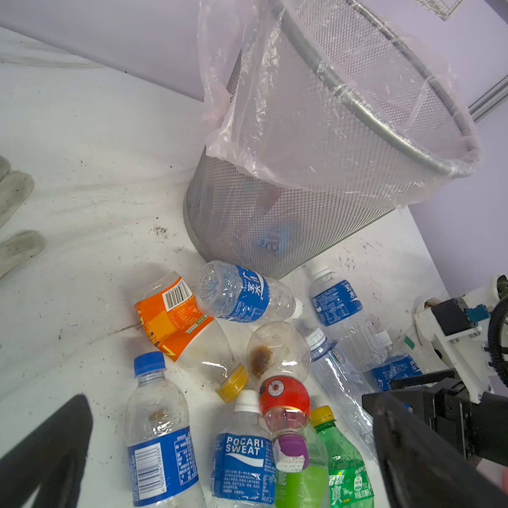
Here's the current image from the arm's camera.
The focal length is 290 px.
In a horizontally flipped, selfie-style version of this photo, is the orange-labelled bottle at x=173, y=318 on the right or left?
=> right
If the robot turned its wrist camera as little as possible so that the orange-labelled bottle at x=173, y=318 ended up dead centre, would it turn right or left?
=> left
